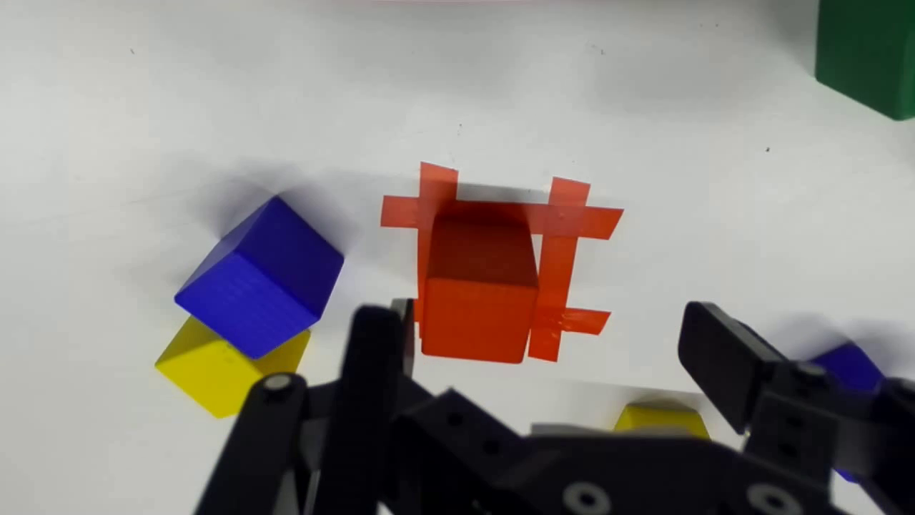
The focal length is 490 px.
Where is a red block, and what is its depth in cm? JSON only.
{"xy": [481, 276], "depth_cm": 20.7}
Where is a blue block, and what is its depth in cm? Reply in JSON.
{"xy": [255, 292], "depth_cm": 21.9}
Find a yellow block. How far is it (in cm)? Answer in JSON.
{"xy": [211, 370], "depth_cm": 25.0}
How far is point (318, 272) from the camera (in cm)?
24.4
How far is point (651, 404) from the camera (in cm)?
32.5
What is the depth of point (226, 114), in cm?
22.3
